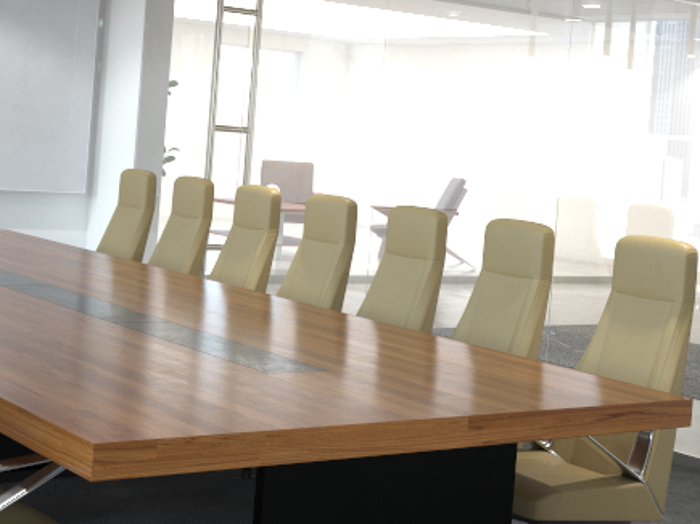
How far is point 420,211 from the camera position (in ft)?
23.9

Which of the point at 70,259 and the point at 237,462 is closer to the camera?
the point at 237,462

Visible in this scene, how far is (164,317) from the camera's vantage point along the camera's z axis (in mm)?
6277

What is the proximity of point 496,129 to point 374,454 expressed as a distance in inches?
216

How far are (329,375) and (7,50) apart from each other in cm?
972

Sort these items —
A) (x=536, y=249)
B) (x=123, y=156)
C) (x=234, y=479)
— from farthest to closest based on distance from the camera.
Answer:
1. (x=123, y=156)
2. (x=234, y=479)
3. (x=536, y=249)

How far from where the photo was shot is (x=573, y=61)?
8902mm

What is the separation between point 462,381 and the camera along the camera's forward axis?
512cm

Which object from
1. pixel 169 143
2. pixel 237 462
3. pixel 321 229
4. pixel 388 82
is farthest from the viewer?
pixel 169 143

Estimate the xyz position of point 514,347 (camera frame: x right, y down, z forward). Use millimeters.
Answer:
(750, 391, 6519)

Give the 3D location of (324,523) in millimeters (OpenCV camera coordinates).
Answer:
(-76, 799, 4459)

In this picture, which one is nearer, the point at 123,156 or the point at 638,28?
the point at 638,28

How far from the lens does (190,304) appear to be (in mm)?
6788

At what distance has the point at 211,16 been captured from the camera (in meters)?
12.7

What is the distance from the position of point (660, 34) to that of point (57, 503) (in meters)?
4.33

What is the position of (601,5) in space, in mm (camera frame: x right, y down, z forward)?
(1557, -1591, 8704)

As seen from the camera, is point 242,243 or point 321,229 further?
point 242,243

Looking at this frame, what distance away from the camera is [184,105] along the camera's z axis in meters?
13.1

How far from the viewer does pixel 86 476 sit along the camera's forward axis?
3.80 meters

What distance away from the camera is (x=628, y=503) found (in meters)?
5.69

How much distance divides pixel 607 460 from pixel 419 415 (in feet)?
5.08

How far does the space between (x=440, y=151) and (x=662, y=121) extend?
2.10 metres

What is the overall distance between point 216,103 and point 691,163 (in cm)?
527
